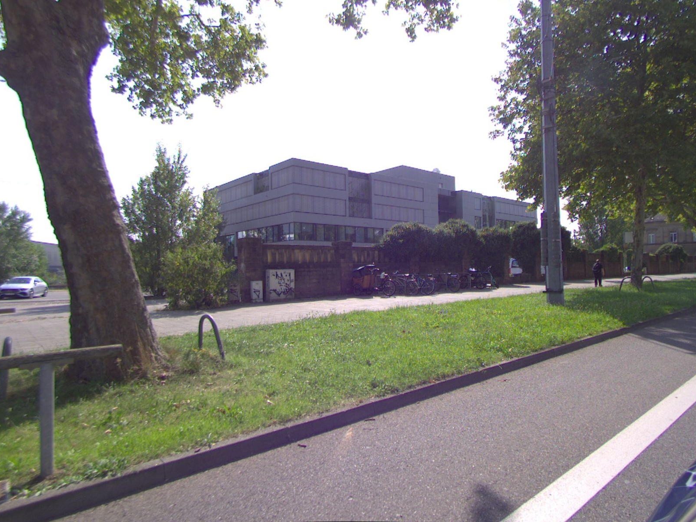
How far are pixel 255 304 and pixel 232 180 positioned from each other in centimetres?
6135

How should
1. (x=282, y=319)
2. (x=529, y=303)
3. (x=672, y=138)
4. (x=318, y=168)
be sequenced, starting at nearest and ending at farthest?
(x=282, y=319) → (x=529, y=303) → (x=672, y=138) → (x=318, y=168)

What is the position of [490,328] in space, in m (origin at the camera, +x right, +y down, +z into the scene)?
(2.74, 1.24, 8.25)

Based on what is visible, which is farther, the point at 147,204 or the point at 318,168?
the point at 318,168

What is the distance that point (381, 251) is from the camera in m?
21.5

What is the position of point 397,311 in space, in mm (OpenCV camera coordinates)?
(1348, 1324, 11785)

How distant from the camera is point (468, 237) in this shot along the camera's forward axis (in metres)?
25.1

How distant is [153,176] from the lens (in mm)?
26882

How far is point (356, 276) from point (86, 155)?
15.1 meters

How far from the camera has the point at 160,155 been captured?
86.6ft

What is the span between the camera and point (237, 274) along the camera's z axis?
1581cm

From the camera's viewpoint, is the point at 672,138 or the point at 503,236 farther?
the point at 503,236

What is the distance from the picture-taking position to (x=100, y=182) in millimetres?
5108

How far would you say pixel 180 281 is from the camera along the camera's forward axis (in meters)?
15.1

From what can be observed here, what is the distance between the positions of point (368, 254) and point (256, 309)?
878 centimetres

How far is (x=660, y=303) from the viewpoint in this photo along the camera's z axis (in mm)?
11972

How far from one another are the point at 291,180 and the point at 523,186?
4329cm

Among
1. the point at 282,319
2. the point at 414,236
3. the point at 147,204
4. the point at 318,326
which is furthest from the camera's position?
the point at 147,204

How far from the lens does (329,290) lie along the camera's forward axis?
750 inches

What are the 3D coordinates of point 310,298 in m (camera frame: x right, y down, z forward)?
(-1.44, 1.43, 16.95)

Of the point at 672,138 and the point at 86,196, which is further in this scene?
the point at 672,138

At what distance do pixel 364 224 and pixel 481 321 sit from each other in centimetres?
5828

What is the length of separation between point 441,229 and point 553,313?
14982 mm
